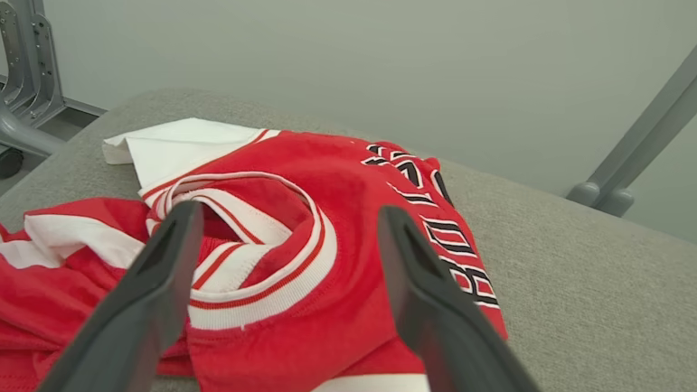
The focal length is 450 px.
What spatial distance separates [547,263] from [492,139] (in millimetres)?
370

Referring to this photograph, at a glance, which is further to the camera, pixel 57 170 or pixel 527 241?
pixel 527 241

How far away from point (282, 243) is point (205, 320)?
1.84 inches

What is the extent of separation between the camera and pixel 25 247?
8.67 inches

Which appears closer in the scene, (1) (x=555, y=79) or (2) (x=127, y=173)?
(2) (x=127, y=173)

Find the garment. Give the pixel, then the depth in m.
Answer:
[277, 298], 0.190 m

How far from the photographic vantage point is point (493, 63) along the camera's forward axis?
0.61 m

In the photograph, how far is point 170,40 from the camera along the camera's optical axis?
62.3 centimetres

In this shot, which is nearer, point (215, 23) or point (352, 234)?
point (352, 234)

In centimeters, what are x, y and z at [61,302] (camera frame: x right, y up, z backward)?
(-13.0, -4.9, -18.2)

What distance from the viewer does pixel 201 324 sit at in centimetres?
17.9

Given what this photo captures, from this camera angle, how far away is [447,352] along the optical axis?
3.03 inches

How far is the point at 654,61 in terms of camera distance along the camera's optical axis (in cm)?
59.9

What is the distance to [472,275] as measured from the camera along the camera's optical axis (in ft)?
0.83

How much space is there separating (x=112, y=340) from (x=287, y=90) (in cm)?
62.1

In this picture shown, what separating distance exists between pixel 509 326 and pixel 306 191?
15.5cm

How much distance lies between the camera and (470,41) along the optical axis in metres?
0.59

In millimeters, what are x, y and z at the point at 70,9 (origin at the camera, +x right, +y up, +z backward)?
(-422, 288, -609)
